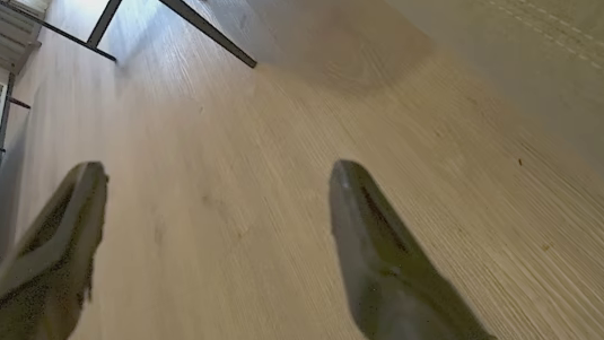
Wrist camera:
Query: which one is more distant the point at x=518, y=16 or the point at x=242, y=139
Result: the point at x=242, y=139
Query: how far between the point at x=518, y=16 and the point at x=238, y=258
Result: 75.0 cm
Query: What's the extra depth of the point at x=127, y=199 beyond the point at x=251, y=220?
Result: 44.7 cm
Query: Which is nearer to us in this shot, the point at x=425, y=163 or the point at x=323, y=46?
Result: the point at x=425, y=163
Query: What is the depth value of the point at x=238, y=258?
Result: 94.0 cm
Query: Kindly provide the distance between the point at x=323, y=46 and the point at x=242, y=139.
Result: 24.0 cm
